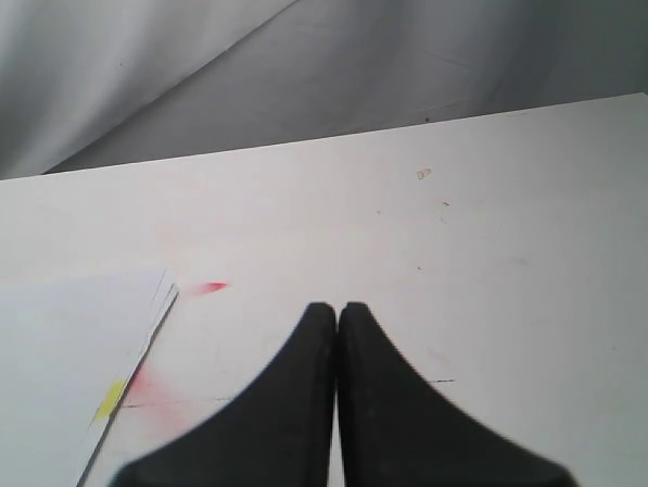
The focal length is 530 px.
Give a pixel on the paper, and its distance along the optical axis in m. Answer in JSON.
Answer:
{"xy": [58, 351], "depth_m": 0.419}

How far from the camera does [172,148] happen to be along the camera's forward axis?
1.014 meters

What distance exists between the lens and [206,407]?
0.353 metres

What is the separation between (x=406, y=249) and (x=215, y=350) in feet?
0.582

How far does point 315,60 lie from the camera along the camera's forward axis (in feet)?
2.993

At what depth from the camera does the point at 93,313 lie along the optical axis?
45.1 cm

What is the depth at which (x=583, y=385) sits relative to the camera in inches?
12.53

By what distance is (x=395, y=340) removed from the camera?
37.2 centimetres

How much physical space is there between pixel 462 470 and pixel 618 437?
11.12 inches

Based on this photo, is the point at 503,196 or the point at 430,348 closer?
the point at 430,348

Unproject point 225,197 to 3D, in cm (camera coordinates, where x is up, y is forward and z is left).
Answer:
(5.1, 59.3, 11.0)

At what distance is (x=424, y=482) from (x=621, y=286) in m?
0.381

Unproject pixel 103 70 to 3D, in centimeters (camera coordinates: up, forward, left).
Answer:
(29.7, 91.4, 37.7)

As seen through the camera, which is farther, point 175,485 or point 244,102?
point 244,102

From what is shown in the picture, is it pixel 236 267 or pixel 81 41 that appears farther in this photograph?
pixel 81 41

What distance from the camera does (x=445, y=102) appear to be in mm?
950

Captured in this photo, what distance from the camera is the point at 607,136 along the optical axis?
22.17 inches

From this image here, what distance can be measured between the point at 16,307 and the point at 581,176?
1.730ft
